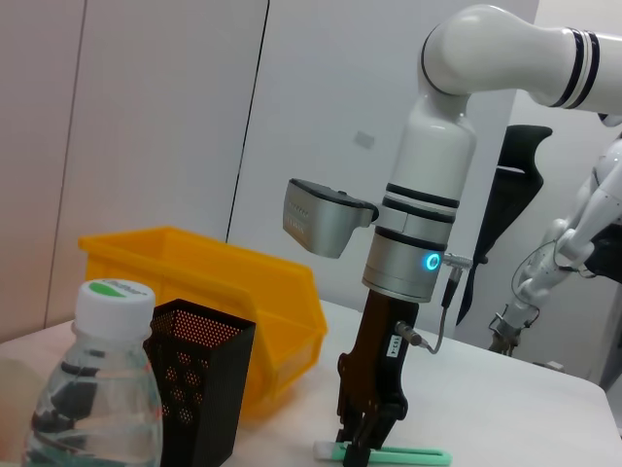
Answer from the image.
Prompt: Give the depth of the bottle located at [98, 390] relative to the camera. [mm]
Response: Maybe 244 millimeters.

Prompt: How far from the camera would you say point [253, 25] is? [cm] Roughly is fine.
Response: Approximately 90 centimeters.

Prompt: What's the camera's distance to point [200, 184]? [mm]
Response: 872 millimeters, roughly.

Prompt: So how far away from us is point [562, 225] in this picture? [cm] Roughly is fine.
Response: Maybe 212 centimeters.

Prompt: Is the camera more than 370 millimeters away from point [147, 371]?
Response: No.

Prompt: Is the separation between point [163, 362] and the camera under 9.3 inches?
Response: No.

